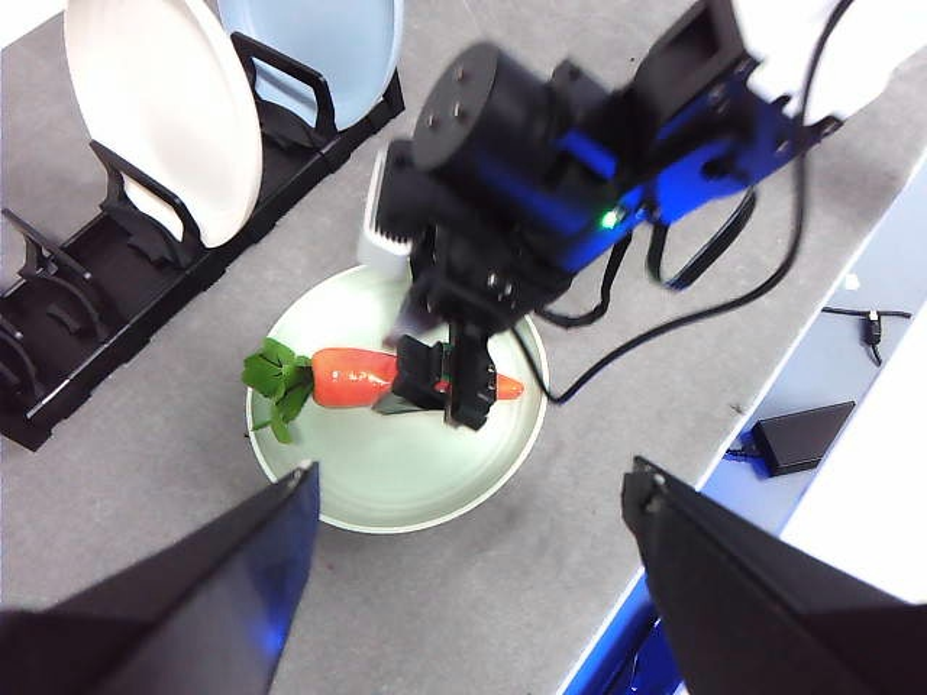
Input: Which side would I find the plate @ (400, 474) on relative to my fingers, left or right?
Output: I'm going with left.
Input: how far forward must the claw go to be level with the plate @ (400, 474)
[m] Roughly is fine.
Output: Close to 0.26 m.
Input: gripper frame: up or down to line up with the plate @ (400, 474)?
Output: Move the gripper down.
